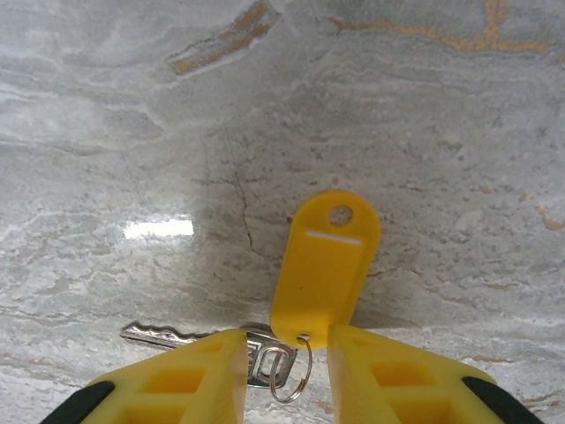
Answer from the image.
range the yellow tag at x=327, y=265 to the silver key at x=154, y=334: 5.8 cm
the silver key at x=154, y=334 or the surface at x=497, y=221 farther away: the silver key at x=154, y=334
the yellow tag at x=327, y=265 depth from viewpoint: 8.8 cm
nearest pick (the surface at x=529, y=271, the surface at x=205, y=17): the surface at x=205, y=17
